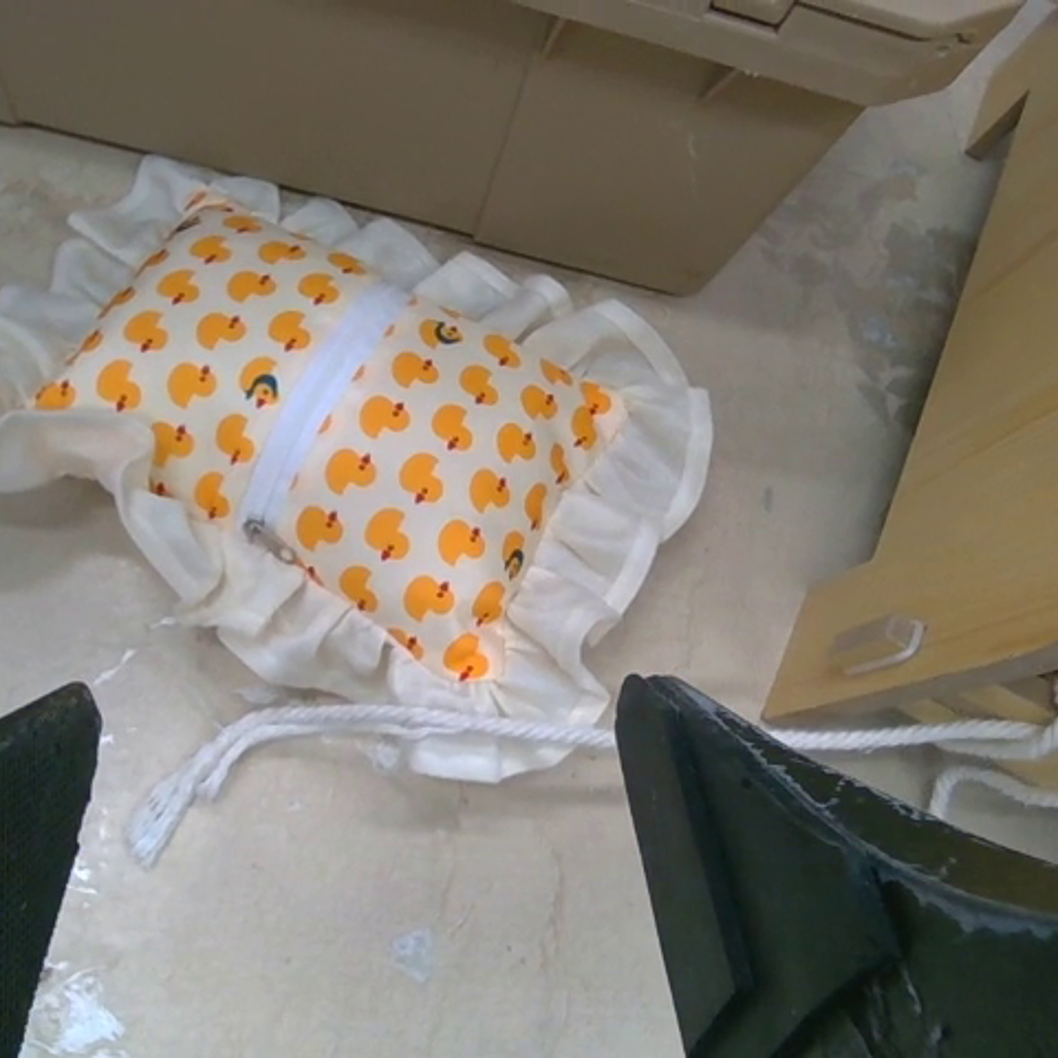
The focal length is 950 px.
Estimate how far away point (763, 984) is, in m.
0.10
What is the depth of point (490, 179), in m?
0.37
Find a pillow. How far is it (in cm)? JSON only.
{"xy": [393, 446], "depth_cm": 31.8}
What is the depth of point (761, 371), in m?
0.42
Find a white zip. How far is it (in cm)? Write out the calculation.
Pixel: (322, 384)
Opposite edges: (258, 542), (374, 283)
Size in pixels = √((374 - 258)² + (542 - 283)²) = 284 px
Real size ≈ 10.2 cm
Depth = focal length · real size / size in pixels = 950 · 10.2 / 284 = 34.1 cm
